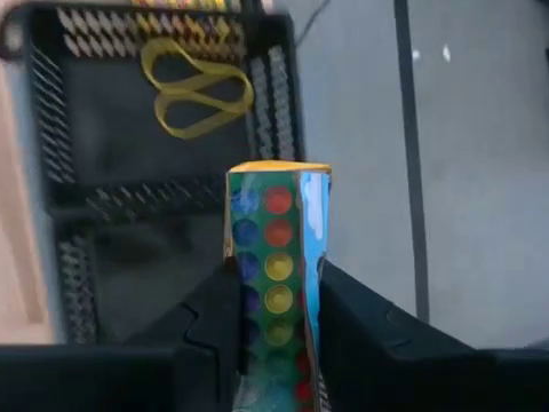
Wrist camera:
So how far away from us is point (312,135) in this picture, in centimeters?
Roughly 138 centimeters.

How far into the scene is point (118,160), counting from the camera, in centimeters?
Roughly 25 centimeters.

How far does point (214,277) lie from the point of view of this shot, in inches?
Roughly 3 inches.

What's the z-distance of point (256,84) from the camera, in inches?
Roughly 11 inches.

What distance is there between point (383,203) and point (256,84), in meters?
Roughly 1.33 meters.

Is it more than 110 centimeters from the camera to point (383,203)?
Yes.

